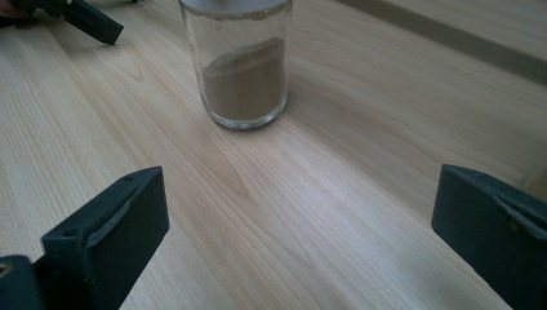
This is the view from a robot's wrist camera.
The scene depth at the spot at pixel (x=287, y=278) is 14 cm.
Measured in 3D, the distance from the spot at pixel (x=347, y=252) to the spot at pixel (x=287, y=278) is 3 cm.
In camera coordinates, the spot at pixel (x=419, y=249) has a depth of 14 cm.
When the spot at pixel (x=421, y=190) and the spot at pixel (x=105, y=134) are compared by distance to the camera, the closer is the spot at pixel (x=421, y=190).
The spot at pixel (x=421, y=190) and the spot at pixel (x=142, y=106) sit about 20 cm from each other.
